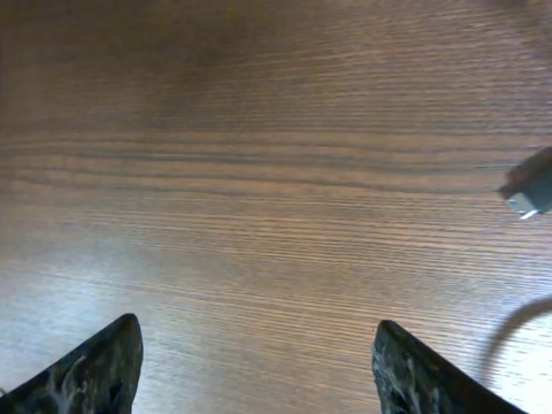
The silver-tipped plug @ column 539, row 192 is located 15.1 cm from the end effector's fingertips.
